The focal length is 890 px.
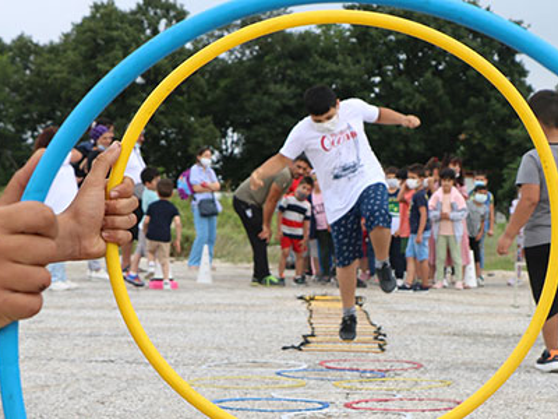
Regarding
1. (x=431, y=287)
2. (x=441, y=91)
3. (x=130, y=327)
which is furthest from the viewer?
(x=441, y=91)

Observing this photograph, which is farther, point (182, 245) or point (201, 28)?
point (182, 245)

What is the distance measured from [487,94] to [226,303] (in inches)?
1378

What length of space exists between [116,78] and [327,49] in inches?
1758

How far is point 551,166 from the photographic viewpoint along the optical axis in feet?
11.4

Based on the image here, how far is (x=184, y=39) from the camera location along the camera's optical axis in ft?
9.05

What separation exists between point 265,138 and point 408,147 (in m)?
7.56

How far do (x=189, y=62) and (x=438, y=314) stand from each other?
7.01 meters

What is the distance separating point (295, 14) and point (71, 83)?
45960 mm

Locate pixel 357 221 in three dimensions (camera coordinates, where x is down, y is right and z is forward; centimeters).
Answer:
(9, 63, 711)

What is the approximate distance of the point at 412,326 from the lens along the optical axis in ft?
28.1

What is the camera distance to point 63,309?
981cm

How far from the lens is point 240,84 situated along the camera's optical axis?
46913 mm

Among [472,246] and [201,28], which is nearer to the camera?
[201,28]

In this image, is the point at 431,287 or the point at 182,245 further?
the point at 182,245

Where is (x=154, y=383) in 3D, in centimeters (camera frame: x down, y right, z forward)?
(104, -75, 545)

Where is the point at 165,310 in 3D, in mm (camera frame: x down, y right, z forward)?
(1102, -1231, 9874)

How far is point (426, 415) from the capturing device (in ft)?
14.5

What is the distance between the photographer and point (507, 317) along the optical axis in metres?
9.40

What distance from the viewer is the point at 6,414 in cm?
265

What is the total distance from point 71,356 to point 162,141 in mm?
39688

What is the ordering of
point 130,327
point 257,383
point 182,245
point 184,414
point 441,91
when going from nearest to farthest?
1. point 130,327
2. point 184,414
3. point 257,383
4. point 182,245
5. point 441,91

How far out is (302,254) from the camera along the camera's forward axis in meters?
13.9
